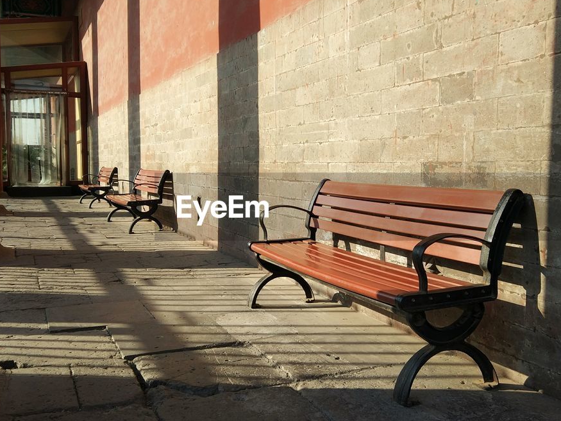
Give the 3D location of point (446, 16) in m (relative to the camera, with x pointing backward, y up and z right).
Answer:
(-3.37, 1.03, 0.88)

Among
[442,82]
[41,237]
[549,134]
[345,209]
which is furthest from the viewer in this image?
[41,237]

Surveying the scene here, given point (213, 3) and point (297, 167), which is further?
point (213, 3)

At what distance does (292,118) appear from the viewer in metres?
5.28

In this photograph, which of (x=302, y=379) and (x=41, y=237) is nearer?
(x=302, y=379)

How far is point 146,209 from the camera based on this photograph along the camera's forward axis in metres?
10.3

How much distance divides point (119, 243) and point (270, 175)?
264 cm

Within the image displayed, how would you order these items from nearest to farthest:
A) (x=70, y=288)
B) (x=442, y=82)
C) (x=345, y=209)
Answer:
(x=442, y=82)
(x=345, y=209)
(x=70, y=288)

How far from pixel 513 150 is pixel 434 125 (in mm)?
612

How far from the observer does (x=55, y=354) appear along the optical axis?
129 inches

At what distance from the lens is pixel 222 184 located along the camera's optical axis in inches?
273

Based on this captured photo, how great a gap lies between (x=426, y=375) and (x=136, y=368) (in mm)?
1384

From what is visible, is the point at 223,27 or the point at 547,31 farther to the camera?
the point at 223,27

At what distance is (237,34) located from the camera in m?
6.36

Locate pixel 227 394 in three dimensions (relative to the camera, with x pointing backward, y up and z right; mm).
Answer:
(-2768, -799, -228)

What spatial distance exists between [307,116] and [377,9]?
4.03ft

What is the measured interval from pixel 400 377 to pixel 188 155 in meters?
5.89

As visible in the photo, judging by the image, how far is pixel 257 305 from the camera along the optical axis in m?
4.32

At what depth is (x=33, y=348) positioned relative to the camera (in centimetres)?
337

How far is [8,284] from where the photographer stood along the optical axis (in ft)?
16.6

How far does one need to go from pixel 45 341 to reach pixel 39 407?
3.16 ft

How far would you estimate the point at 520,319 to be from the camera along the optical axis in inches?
114

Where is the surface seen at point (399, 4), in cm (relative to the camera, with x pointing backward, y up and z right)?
(-376, 122, 70)
